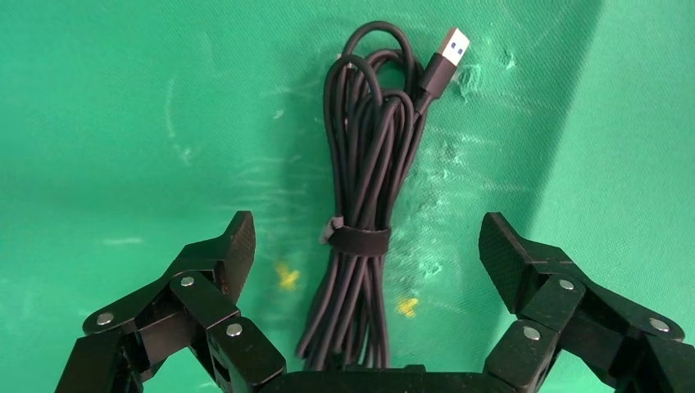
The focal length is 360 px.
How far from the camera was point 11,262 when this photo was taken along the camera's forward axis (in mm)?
180

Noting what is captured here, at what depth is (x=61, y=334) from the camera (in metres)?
0.19

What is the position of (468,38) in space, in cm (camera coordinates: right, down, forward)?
(5.4, -7.4, 16.0)

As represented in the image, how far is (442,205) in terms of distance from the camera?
174 millimetres

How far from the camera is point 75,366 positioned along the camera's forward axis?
76mm

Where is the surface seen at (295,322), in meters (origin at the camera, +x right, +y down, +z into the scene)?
(-0.028, 0.063, 0.186)

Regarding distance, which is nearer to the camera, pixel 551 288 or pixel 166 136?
pixel 551 288

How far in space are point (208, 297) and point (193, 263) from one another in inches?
0.88

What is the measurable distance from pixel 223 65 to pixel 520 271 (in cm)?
15.1

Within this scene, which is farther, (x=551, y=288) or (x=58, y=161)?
(x=58, y=161)

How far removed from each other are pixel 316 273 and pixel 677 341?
135 mm

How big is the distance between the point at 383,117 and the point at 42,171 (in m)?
0.17

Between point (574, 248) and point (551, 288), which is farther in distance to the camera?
point (574, 248)

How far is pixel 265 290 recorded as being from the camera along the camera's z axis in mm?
183

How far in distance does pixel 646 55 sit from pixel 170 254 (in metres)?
0.24

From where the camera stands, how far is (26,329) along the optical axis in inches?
7.36

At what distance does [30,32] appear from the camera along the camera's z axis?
0.528 ft

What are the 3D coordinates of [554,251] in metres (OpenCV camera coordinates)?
(0.072, 0.018, 0.124)

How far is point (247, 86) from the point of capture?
165 millimetres

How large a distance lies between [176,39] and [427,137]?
0.12 m

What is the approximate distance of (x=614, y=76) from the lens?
163mm
